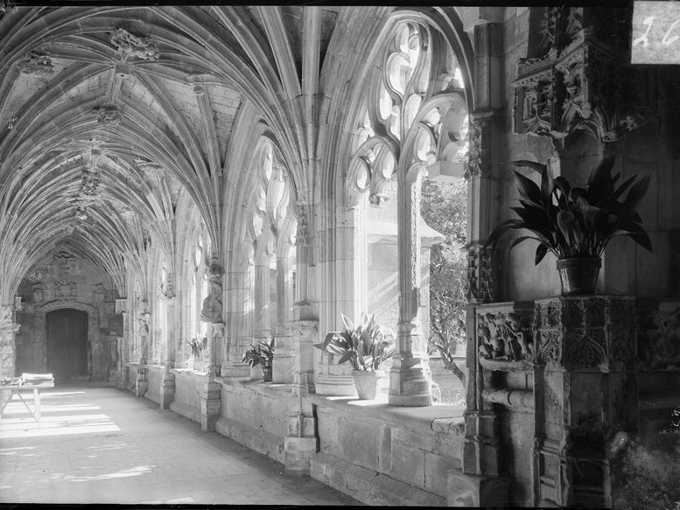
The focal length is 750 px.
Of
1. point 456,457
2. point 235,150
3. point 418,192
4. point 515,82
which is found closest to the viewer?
point 515,82

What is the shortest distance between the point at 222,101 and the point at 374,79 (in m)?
4.55

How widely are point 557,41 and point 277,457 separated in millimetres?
6113

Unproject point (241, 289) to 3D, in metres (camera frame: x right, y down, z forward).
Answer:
(-1.54, 0.53, 11.68)

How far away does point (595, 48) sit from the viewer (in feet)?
12.5

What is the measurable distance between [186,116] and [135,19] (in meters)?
2.59

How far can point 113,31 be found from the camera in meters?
9.77

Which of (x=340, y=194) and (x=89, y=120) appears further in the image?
(x=89, y=120)

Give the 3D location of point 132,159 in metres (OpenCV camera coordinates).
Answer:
(-4.33, -1.99, 15.68)

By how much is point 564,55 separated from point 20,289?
1101 inches

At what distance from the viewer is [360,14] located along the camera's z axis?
723cm

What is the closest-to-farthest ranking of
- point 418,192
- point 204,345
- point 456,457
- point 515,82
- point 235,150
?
1. point 515,82
2. point 456,457
3. point 418,192
4. point 235,150
5. point 204,345

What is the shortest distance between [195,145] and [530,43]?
8.43 metres

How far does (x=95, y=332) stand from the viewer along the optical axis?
95.1 ft

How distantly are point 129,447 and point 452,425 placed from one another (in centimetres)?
609

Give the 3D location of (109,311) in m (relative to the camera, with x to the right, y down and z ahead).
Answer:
(-8.91, 2.20, 29.12)

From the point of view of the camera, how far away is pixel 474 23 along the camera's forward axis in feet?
15.8

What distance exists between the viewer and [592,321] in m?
3.71

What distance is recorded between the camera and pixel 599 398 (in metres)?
3.71

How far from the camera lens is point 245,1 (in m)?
3.28

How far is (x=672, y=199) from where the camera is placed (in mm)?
4021

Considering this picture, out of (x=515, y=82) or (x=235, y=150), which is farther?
(x=235, y=150)

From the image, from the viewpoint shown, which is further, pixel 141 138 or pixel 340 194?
pixel 141 138
